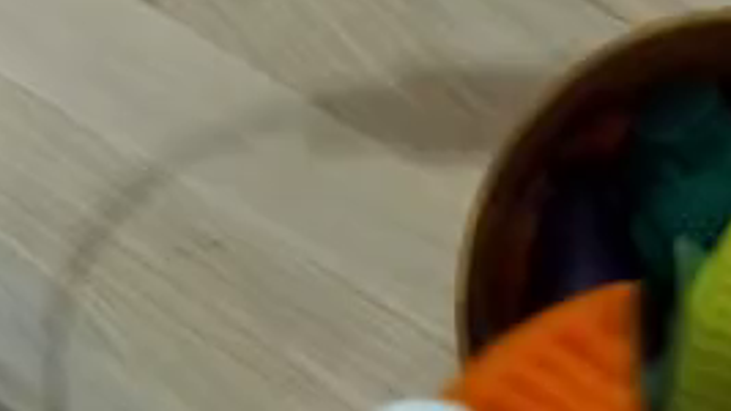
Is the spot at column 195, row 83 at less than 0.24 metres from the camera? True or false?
false

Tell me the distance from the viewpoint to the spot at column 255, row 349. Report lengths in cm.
Roughly 35 centimetres from the viewpoint.

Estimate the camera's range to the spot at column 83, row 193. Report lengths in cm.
I'd say 37 centimetres.

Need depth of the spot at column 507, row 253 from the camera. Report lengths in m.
About 0.30 metres from the camera.

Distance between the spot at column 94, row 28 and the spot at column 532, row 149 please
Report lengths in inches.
Straight line: 7 inches.

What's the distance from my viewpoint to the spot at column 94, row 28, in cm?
38 centimetres or so.

